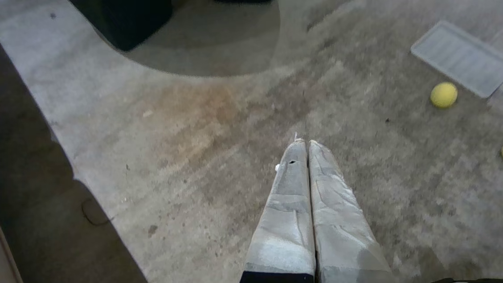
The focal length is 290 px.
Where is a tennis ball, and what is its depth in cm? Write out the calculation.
Position in the image: (443, 94)
Opposite edges: (443, 82), (443, 108)
Apparent size = 108 - 82 = 26 px
True size ~ 6.8 cm
Depth = focal length * true size / apparent size = 290 * 6.8 / 26 = 75.8 cm
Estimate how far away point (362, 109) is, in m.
0.82
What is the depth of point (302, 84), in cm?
86.5
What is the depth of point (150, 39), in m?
0.96
